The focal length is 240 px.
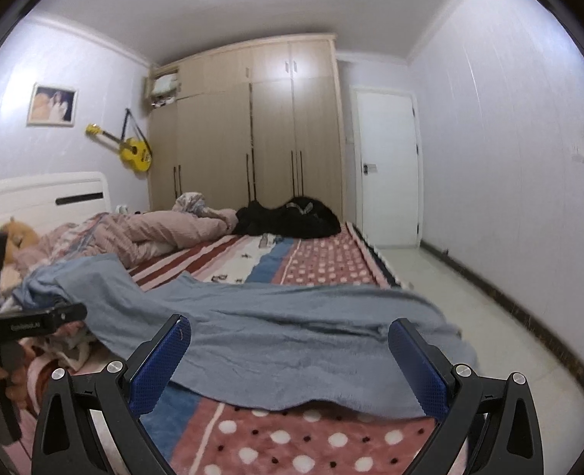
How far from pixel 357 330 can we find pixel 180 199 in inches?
54.75

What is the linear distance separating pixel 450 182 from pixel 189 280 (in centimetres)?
240.0

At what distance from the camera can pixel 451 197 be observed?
6.436 feet

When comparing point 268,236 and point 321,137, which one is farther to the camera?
point 321,137

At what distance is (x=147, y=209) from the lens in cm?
234.0

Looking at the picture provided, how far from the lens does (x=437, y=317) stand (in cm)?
39.2

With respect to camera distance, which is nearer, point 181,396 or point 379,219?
point 181,396

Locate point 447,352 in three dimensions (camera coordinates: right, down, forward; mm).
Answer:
(233, 166, 263)

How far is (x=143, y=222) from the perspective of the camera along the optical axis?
93.6 centimetres

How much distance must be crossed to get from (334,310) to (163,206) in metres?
2.49

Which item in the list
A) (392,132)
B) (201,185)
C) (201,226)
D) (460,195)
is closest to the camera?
(201,226)

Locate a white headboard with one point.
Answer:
(48, 197)

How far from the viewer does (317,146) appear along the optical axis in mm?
2106

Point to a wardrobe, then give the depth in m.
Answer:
(255, 134), 2.121 m

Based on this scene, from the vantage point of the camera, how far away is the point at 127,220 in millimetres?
911

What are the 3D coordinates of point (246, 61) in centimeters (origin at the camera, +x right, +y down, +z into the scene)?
(-46.6, -186.8, 195.7)

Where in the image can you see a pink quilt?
(151, 234)

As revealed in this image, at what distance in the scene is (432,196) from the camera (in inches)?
94.13

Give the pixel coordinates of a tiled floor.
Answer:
(485, 319)

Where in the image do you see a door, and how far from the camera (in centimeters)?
[387, 169], 262.8 centimeters

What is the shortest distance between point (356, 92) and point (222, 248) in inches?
101.95

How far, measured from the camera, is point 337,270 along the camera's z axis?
2.225ft
